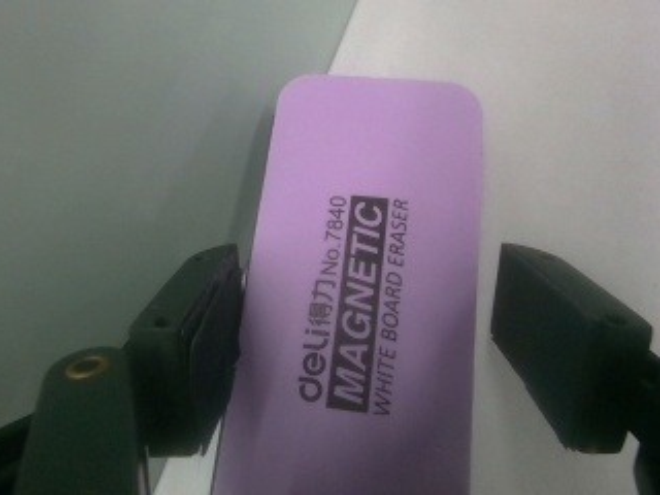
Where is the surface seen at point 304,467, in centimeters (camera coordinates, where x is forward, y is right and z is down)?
(7.8, -0.4, 3.8)

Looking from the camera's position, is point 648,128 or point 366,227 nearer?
point 366,227

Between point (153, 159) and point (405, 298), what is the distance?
0.201 ft

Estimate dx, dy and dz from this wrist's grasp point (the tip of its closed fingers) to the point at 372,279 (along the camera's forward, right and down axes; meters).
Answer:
(-0.028, -0.001, -0.001)

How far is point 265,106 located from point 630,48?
118 millimetres

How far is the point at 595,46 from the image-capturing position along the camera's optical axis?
0.143 meters

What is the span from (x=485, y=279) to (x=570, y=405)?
47mm

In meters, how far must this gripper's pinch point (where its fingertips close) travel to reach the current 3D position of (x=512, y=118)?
0.072

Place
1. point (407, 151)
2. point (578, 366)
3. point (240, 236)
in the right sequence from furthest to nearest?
1. point (240, 236)
2. point (407, 151)
3. point (578, 366)

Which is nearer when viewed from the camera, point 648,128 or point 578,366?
point 578,366

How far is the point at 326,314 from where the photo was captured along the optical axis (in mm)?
84

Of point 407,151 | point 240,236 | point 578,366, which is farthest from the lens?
point 240,236

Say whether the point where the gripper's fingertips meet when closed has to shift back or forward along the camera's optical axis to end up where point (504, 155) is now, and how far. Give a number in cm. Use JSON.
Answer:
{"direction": "forward", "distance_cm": 2.2}

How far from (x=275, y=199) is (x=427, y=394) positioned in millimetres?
47

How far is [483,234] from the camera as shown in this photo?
13.0cm

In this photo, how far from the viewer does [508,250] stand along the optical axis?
9.1cm

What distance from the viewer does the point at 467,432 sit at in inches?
3.07

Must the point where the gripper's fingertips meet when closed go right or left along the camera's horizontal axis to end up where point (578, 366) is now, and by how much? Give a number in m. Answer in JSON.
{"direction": "right", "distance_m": 0.030}

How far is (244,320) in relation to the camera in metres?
0.086

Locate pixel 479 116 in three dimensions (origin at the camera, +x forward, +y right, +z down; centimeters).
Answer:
(9.3, 3.1, -2.7)

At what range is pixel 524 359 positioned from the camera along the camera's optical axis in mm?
83

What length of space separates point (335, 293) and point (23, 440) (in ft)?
0.172

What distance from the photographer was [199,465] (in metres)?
0.100

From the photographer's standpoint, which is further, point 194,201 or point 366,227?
point 194,201

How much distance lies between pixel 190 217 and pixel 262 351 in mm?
43

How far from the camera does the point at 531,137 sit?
13.7 centimetres

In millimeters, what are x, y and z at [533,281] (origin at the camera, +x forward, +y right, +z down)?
(82, 37, 6)
